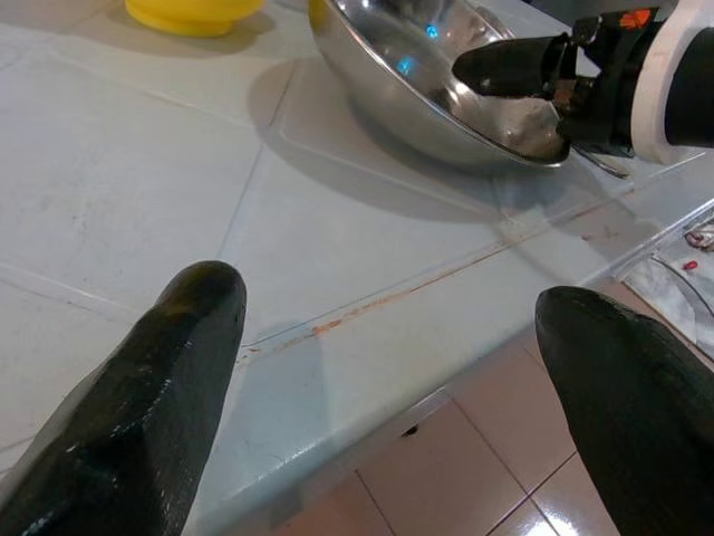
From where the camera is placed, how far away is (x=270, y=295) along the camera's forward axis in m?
0.14

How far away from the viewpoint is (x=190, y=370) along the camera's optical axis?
0.07 metres

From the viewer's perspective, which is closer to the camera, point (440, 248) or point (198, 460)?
point (198, 460)

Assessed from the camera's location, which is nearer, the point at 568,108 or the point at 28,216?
the point at 28,216

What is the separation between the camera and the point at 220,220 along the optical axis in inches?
6.32

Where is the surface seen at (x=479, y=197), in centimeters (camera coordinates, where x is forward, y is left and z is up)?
(21.7, -5.7, 3.2)

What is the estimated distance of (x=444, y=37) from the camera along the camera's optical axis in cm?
29.0

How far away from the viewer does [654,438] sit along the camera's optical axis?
0.06 metres

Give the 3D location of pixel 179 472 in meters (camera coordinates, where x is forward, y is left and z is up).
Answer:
(0.067, 0.027, -0.031)

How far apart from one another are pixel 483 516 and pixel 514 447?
16.4cm

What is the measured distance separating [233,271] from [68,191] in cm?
9.2

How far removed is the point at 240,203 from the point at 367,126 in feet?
0.30

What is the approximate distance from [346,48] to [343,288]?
10.4 centimetres

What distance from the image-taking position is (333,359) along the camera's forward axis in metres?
0.14

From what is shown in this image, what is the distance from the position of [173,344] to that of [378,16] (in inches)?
10.79

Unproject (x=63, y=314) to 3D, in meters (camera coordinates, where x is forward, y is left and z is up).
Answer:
(0.120, 0.079, -0.013)

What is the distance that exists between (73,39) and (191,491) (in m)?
0.23

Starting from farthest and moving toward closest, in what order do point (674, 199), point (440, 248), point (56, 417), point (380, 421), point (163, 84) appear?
1. point (674, 199)
2. point (163, 84)
3. point (440, 248)
4. point (380, 421)
5. point (56, 417)

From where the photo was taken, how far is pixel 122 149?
0.17 meters

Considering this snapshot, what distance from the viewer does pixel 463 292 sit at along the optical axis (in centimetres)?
17.1

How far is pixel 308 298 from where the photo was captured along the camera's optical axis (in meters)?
0.15

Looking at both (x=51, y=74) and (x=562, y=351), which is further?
(x=51, y=74)

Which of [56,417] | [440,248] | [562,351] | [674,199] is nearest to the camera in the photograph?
[56,417]
